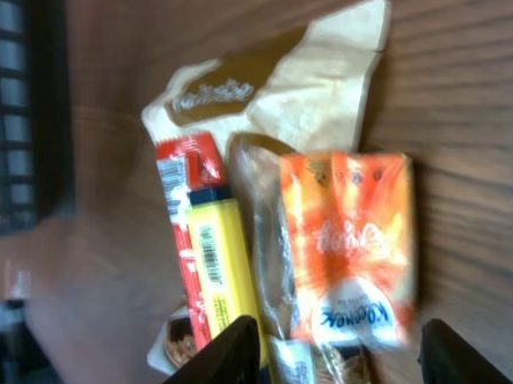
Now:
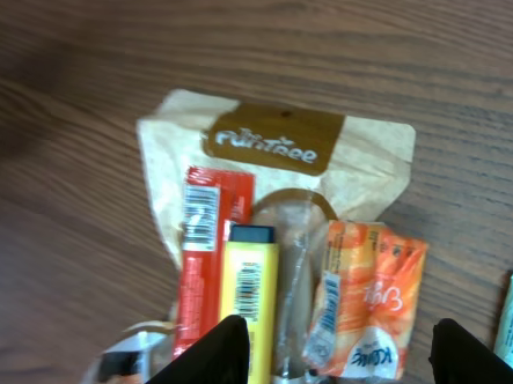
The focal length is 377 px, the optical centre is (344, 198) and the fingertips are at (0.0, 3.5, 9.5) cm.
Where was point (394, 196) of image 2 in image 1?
[355, 103]
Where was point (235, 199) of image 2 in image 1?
[203, 162]
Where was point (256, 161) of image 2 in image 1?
[203, 116]
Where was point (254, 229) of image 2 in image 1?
[202, 191]
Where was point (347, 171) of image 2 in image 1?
[279, 94]
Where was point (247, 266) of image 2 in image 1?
[203, 230]
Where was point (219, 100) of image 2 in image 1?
[204, 63]
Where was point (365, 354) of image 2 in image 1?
[341, 312]
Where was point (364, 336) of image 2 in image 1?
[334, 290]
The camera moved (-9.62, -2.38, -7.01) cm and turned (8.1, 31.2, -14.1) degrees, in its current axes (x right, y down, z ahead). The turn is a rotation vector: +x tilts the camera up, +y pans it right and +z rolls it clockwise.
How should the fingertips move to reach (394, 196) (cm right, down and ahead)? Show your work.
In image 1: (355, 103)
Lens distortion: small
With the camera's turn undone = (355, 103) rotated by (-8.1, -31.2, 14.1) degrees = (156, 129)
Disparity in x = 156 - 394 = -238 px
Pixels from centre = 156 - 344 = -188 px
Depth = (focal length * move right - pixels from centre * move ahead) / disparity = (377 * (-9.62) - (-188) * (-7.01)) / (-238) = (-3626.74 - 1317.88) / (-238) = -4944.62 / (-238) = 20.8 cm
Right of the camera = (x - centre x) * depth / focal length = (394 - 344) * 20.8 / 377 = 2.8 cm
Down from the camera = (y - centre y) * depth / focal length = (196 - 198) * 20.8 / 377 = -0.1 cm
Offset = (right, down, depth) - fingertips = (2.8, -0.1, 20.8) - (0.0, 3.5, 9.5) = (2.8, -3.6, 11.3) cm
Would closing now pinch that exact spot? no
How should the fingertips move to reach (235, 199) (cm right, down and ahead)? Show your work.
In image 1: (203, 162)
Lens distortion: small
With the camera's turn undone = (203, 162) rotated by (-8.1, -31.2, 14.1) degrees = (-109, 129)
Disparity in x = -109 - 235 = -344 px
Pixels from centre = -109 - 344 = -453 px
Depth = (focal length * move right - pixels from centre * move ahead) / disparity = (377 * (-9.62) - (-453) * (-7.01)) / (-344) = (-3626.74 - 3175.53) / (-344) = -6802.27 / (-344) = 19.8 cm
Right of the camera = (x - centre x) * depth / focal length = (235 - 344) * 19.8 / 377 = -5.7 cm
Down from the camera = (y - centre y) * depth / focal length = (199 - 198) * 19.8 / 377 = 0.1 cm
Offset = (right, down, depth) - fingertips = (-5.7, 0.1, 19.8) - (0.0, 3.5, 9.5) = (-5.7, -3.4, 10.3) cm
Would closing now pinch that exact spot? no
